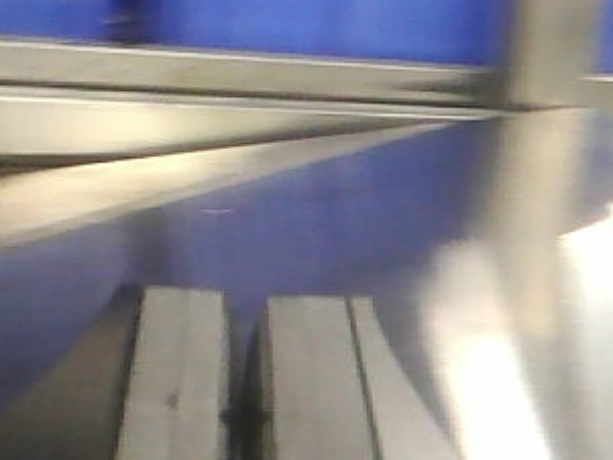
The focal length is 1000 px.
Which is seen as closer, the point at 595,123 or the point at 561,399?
the point at 561,399

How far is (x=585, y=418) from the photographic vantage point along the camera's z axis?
1.397 feet

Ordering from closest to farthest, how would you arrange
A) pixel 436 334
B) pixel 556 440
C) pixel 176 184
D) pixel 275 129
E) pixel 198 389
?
pixel 198 389 < pixel 556 440 < pixel 436 334 < pixel 176 184 < pixel 275 129

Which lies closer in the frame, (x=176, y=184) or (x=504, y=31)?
(x=176, y=184)

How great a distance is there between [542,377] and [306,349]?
1.192ft

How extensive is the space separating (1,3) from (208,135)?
0.179 m

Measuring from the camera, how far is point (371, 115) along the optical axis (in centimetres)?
78.2

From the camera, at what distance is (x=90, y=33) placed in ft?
2.490

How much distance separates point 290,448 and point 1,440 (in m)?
0.024

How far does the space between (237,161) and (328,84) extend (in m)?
0.120

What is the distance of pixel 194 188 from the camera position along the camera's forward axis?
64.6 cm

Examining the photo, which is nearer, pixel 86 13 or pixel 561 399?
pixel 561 399

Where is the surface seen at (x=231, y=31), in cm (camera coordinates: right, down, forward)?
(-5.7, -15.2, 76.3)

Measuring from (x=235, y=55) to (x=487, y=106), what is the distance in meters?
0.217

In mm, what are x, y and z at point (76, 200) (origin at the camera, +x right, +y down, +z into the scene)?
(-142, -18, 619)

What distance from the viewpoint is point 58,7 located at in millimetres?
733

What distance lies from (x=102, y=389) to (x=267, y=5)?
0.695 m

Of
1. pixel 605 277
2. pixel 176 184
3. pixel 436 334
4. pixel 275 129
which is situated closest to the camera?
pixel 436 334

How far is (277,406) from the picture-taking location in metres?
0.096

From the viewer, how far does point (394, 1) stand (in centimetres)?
79.8

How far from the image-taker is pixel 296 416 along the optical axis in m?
0.094

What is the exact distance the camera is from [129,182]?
65.0 cm

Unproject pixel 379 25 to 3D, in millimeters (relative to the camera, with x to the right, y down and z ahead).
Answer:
(59, -163, 803)
